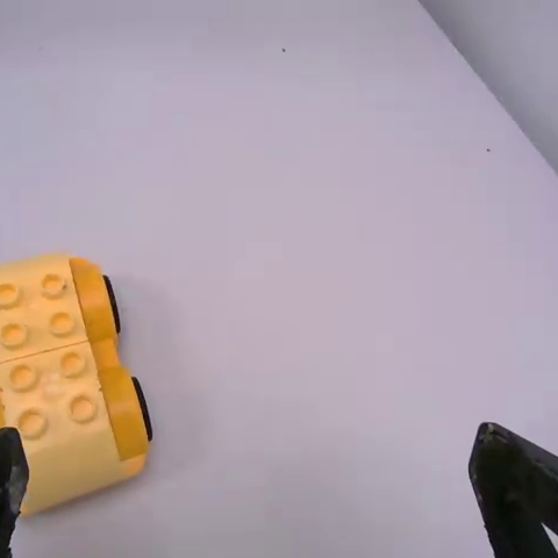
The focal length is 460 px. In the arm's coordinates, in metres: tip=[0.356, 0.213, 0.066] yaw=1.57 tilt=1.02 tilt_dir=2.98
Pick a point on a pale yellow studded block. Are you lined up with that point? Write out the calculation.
Pale yellow studded block: at (34, 316)
Spot straight below the gripper: (186, 503)
Error right in the image ≈ -0.064 m
Error up in the image ≈ 0.055 m
Image right, in the arm's axes = (cos(yaw), sin(yaw)) = (cos(1.57), sin(1.57)) = (0.001, 1.000)
Image up, in the arm's axes = (-sin(yaw), cos(yaw)) = (-1.000, 0.001)
Move = error right * image right + error up * image up = -0.064 * (0.001, 1.000) + 0.055 * (-1.000, 0.001) = (-0.055, -0.064) m
New position = tip + move = (0.356, 0.213) + (-0.055, -0.064) = (0.301, 0.149) m
Length of the move = sqrt((-0.055)^2 + (-0.064)^2) = 0.084 m
Lined up (within 0.02 m)? 0.084 >= 0.02, so no
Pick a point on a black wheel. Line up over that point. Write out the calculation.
Black wheel: at (137, 388)
Spot straight below the gripper: (186, 503)
Error right in the image ≈ -0.025 m
Error up in the image ≈ 0.037 m
Image right, in the arm's axes = (cos(yaw), sin(yaw)) = (cos(1.57), sin(1.57)) = (0.001, 1.000)
Image up, in the arm's axes = (-sin(yaw), cos(yaw)) = (-1.000, 0.001)
Move = error right * image right + error up * image up = -0.025 * (0.001, 1.000) + 0.037 * (-1.000, 0.001) = (-0.037, -0.025) m
New position = tip + move = (0.356, 0.213) + (-0.037, -0.025) = (0.319, 0.188) m
Length of the move = sqrt((-0.037)^2 + (-0.025)^2) = 0.045 m
Already lined up (within 0.02 m)? 0.045 >= 0.02, so no
